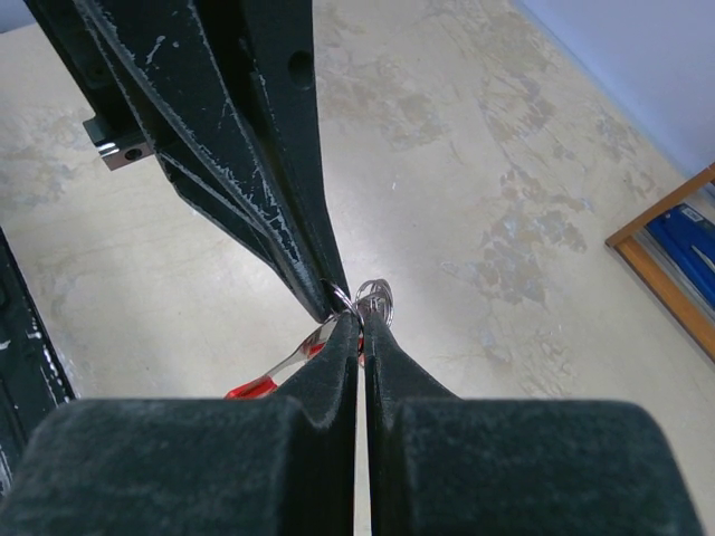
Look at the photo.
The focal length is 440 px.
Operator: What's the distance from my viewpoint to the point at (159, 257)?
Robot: Roughly 447 millimeters.
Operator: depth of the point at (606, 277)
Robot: Roughly 482 millimeters.
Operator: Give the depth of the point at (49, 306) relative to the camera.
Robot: Roughly 420 millimeters.
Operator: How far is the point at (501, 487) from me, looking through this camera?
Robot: Roughly 30 millimeters.
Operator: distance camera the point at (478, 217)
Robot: Roughly 495 millimeters.
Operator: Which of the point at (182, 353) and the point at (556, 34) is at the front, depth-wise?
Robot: The point at (182, 353).
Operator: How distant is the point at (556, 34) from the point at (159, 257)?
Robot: Roughly 606 millimeters.
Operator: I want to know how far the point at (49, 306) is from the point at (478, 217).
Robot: Roughly 451 millimeters.
